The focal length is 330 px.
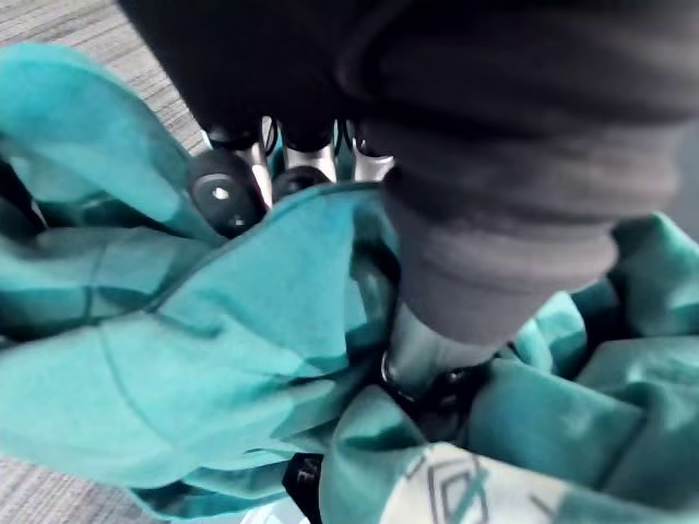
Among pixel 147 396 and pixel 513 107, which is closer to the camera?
pixel 513 107

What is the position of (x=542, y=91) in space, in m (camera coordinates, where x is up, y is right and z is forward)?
(0.021, 0.022, 0.039)

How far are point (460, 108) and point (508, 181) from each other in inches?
0.47

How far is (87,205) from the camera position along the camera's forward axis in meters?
0.096

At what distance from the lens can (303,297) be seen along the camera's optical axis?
74 millimetres

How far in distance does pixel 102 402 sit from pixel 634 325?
0.137 metres

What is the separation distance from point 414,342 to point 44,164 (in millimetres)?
110

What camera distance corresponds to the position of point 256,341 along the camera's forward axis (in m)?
0.075

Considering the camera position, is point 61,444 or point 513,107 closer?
point 513,107

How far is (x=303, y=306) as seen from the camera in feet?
0.244

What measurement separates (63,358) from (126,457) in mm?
28

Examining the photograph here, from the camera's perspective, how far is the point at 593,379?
83mm

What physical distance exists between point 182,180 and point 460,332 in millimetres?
87

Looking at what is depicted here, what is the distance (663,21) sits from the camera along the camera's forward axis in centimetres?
3.4

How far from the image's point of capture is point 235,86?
58 millimetres

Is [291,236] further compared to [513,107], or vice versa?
[291,236]

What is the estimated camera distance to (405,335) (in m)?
0.073

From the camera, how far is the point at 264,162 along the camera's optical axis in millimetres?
95

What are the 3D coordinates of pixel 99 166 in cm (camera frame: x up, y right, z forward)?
(2.9, -7.2, 9.2)

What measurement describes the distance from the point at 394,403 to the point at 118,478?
7.3 centimetres

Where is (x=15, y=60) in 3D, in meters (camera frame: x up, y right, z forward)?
(0.053, -0.086, 0.081)
